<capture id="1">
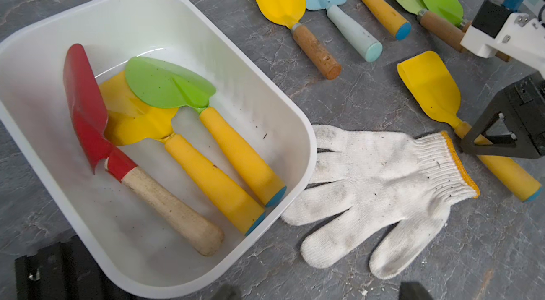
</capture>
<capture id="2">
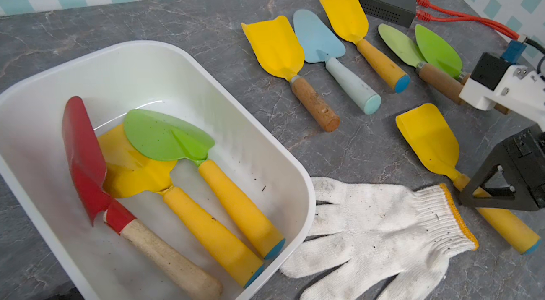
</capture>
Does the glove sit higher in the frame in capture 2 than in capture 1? no
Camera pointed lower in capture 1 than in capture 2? yes
